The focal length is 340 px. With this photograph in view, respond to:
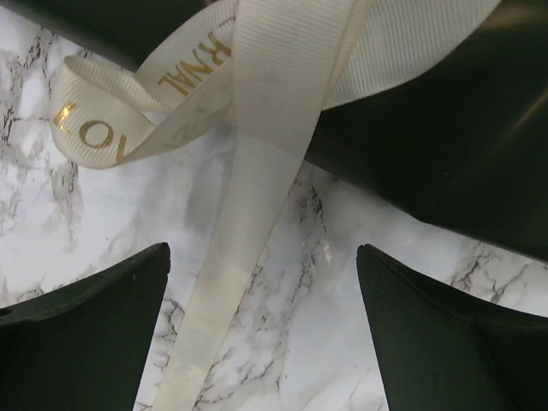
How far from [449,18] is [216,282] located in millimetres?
150

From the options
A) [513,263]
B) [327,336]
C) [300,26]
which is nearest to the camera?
[300,26]

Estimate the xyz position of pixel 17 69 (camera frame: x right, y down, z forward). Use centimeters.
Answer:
(-11.3, -6.1, 14.5)

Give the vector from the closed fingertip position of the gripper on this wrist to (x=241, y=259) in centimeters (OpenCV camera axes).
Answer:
(-1.1, 0.7, 2.3)

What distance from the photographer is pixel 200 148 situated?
15.1 centimetres

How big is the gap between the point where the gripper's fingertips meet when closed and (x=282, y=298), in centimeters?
4.3

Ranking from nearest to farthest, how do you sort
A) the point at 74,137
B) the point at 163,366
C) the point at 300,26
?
the point at 300,26 → the point at 74,137 → the point at 163,366

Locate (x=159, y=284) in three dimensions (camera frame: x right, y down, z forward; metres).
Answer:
(-0.048, 0.031, 0.139)

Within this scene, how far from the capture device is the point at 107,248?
0.177 meters

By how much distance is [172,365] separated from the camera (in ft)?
0.679

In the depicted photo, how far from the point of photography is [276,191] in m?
0.147

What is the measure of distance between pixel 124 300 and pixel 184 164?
0.229 feet

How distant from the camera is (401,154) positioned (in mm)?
107

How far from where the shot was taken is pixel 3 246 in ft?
0.603

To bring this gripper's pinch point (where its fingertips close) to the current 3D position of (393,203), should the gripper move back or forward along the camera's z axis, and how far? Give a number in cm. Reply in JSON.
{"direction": "back", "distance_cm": 2.5}

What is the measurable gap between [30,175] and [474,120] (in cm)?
19.3

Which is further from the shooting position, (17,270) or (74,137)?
(17,270)

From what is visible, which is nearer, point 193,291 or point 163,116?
point 163,116

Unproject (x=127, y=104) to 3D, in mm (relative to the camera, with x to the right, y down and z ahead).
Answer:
(-46, -33, 104)

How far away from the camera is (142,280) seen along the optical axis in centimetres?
12.2

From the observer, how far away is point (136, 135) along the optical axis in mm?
110

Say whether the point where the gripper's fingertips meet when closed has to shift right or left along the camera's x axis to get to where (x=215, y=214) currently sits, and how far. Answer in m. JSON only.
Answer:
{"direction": "left", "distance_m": 0.023}

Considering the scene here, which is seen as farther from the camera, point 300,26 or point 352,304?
point 352,304

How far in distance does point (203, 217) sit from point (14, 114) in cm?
9.9

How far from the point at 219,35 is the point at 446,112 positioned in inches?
2.68

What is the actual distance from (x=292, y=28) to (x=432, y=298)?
75 mm

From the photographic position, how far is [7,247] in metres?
0.184
